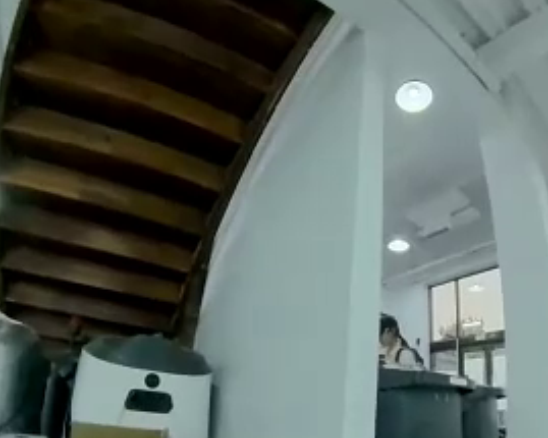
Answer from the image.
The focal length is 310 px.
When the spot at [115, 127] and the spot at [119, 412] are compared by distance to the camera, the closer is the spot at [119, 412].
The distance separating the spot at [115, 127] and the spot at [294, 375] is roughly 1.53 m.
Straight-line distance, the spot at [481, 282] to the spot at [119, 412]: 7.26 m.
Comparing the spot at [106, 259] with the spot at [441, 410], the nearer to the camera is the spot at [441, 410].
The camera is separated from the spot at [481, 282] by 5.88 m.
